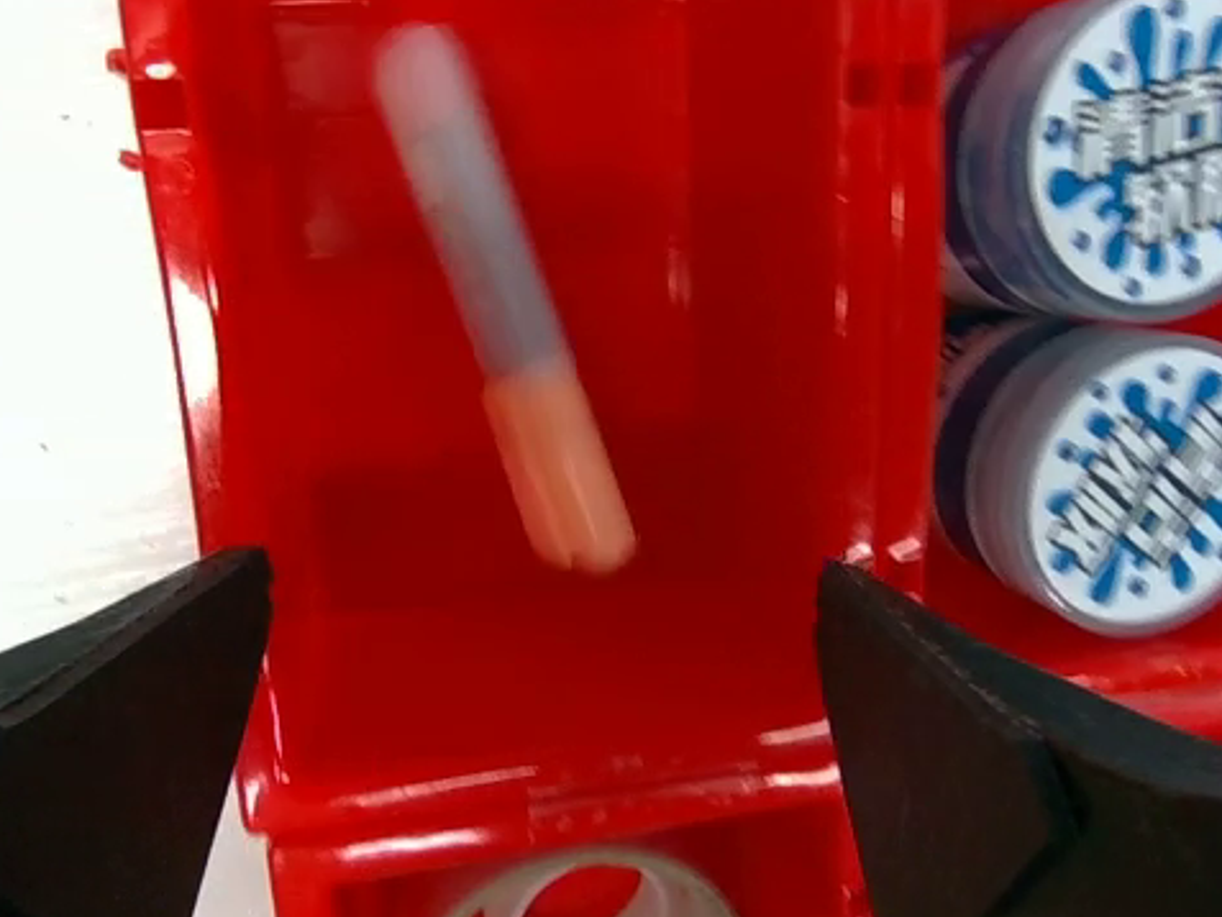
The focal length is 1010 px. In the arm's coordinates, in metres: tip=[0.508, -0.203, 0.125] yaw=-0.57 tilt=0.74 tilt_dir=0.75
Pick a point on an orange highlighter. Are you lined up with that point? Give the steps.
Orange highlighter: pixel (572, 511)
Spot straight below the gripper: (463, 469)
Error right in the picture ≈ 0.023 m
Error up in the picture ≈ -0.009 m
Picture right, in the arm's axes = (cos(yaw), sin(yaw)) = (cos(-0.57), sin(-0.57)) = (0.842, -0.540)
Picture up, in the arm's axes = (-sin(yaw), cos(yaw)) = (0.540, 0.842)
Move = error right * picture right + error up * picture up = 0.023 * (0.842, -0.540) + (-0.009) * (0.540, 0.842) = (0.015, -0.020) m
Goal = tip + move = (0.508, -0.203) + (0.015, -0.020) = (0.523, -0.223) m
Length of the move = sqrt(0.015^2 + (-0.020)^2) = 0.025 m
Lined up (within 0.02 m)? 0.025 >= 0.02, so no
